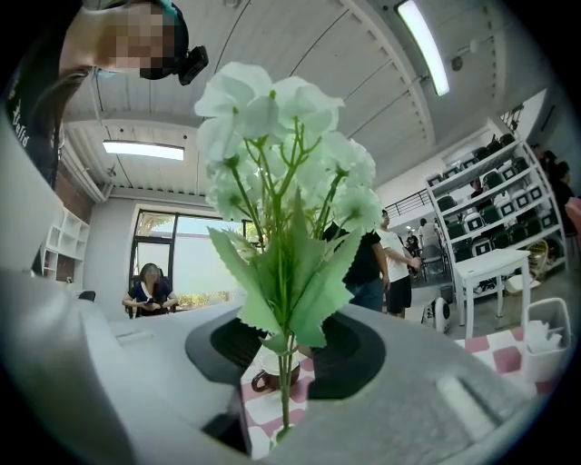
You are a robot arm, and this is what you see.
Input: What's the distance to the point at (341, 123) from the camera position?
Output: ~1601 mm.
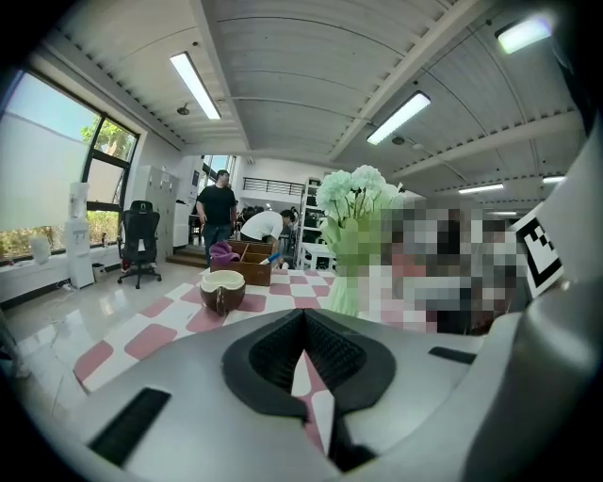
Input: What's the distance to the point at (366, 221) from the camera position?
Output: ~190 mm.
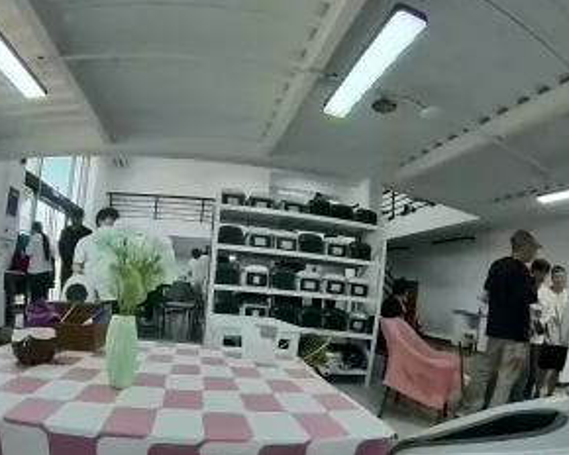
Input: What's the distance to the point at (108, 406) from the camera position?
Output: ~304 mm.
